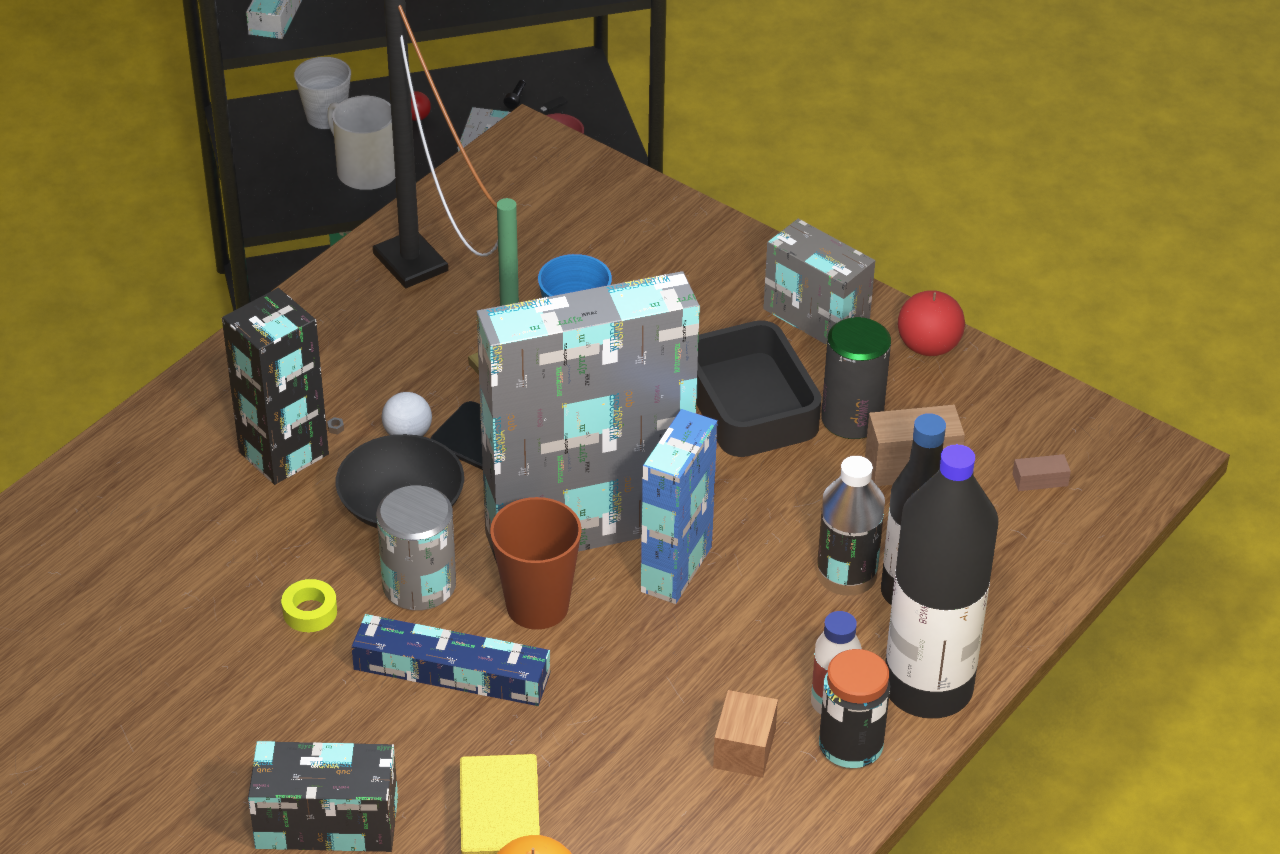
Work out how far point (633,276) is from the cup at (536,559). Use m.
0.48
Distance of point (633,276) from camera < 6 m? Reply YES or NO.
YES
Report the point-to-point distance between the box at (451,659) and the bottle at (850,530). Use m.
0.41
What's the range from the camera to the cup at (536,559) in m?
2.72
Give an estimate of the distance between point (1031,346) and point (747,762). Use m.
1.71
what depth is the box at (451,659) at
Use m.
2.62
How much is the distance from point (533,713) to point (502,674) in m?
0.05
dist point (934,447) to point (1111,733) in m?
1.13
